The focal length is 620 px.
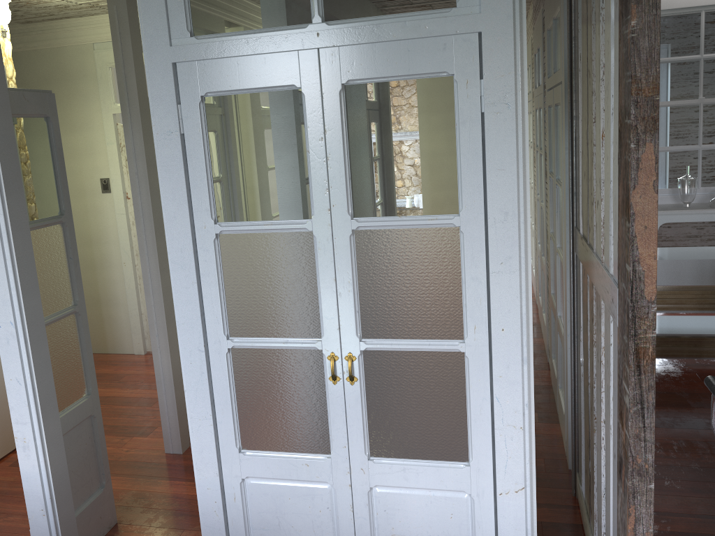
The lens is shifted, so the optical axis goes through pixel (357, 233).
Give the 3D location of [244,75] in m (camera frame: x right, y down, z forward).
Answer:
(-0.38, -0.53, 2.08)

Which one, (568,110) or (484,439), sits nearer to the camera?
(484,439)

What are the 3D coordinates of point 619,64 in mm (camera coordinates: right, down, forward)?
(728, -469, 1718)

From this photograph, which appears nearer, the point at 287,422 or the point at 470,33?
the point at 470,33

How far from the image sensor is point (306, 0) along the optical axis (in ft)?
6.58

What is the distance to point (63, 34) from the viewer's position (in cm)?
528

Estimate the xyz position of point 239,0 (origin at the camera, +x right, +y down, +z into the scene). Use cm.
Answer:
(-39, -77, 205)

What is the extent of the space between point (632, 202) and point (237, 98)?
51.0 inches

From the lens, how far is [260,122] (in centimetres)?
212

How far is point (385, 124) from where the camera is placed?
6.63 feet

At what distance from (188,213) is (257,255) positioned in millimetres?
288

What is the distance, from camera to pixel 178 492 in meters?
3.42

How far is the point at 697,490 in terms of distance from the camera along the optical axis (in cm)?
313

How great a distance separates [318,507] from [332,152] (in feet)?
4.37

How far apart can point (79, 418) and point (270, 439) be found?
45.6 inches

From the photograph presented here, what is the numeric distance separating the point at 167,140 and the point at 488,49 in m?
1.13

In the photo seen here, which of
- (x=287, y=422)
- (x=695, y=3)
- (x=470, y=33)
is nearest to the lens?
(x=470, y=33)

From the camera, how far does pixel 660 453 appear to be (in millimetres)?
3474

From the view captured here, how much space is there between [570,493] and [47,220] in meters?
2.87

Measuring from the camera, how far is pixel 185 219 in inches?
87.2

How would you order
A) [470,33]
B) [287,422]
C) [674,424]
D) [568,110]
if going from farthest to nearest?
1. [674,424]
2. [568,110]
3. [287,422]
4. [470,33]

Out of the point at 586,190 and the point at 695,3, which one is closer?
the point at 586,190

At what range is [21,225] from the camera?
248cm
